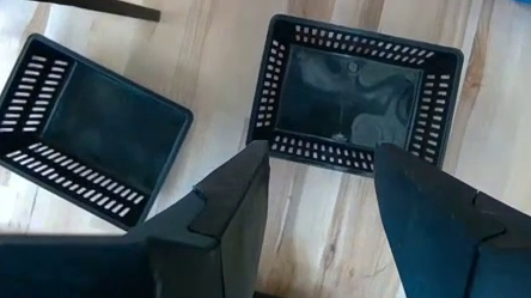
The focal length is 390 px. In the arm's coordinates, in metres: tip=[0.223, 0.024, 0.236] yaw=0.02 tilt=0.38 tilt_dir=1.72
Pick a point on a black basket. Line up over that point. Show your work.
Black basket: pixel (353, 99)
Where the gripper would land: (319, 121)
Error right in the picture ≈ 0.031 m
Error up in the picture ≈ 0.020 m
Picture right, in the arm's axes = (cos(yaw), sin(yaw)) = (cos(0.02), sin(0.02)) = (1.000, 0.020)
Picture up, in the arm's axes = (-sin(yaw), cos(yaw)) = (-0.020, 1.000)
Move = error right · picture right + error up · picture up = 0.031 · (1.000, 0.020) + 0.020 · (-0.020, 1.000) = (0.031, 0.021) m
Goal = tip + move = (0.223, 0.024) + (0.031, 0.021) = (0.254, 0.045) m
Distance to move = √(0.031² + 0.021²) = 0.037 m
Lined up to begin with (within 0.02 m)? 0.037 ≥ 0.02, so no
